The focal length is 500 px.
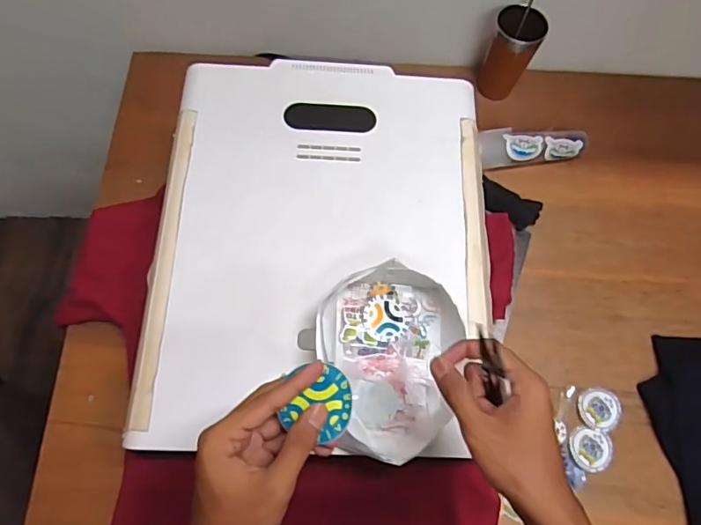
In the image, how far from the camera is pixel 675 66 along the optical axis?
4.851 feet

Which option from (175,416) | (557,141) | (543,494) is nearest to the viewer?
(543,494)

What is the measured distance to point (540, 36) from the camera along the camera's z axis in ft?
2.674

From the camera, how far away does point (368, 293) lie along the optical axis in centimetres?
58.5

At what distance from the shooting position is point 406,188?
654 millimetres

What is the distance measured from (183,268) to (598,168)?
734mm

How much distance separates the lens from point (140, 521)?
597mm

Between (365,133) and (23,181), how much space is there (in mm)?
1505

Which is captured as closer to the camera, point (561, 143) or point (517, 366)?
point (517, 366)

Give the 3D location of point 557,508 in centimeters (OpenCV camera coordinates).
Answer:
(14.4, 17.1, 35.1)

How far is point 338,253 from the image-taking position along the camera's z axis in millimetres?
622

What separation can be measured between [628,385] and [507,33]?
586 mm

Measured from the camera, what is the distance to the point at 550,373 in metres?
0.744

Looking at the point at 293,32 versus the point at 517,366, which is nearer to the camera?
the point at 517,366

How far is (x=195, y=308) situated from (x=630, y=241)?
72.0 centimetres

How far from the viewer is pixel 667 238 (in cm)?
85.7

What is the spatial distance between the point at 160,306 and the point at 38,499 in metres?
0.310

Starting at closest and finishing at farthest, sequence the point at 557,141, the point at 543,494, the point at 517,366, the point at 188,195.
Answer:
1. the point at 543,494
2. the point at 517,366
3. the point at 188,195
4. the point at 557,141

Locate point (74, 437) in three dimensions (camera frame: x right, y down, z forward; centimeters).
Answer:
(-36.7, 23.2, 67.1)

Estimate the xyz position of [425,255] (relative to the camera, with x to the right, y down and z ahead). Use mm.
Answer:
(93, -8, 622)

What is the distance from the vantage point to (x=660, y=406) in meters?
0.716

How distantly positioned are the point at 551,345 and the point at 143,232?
62.7cm

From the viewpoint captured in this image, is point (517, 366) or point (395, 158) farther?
point (395, 158)
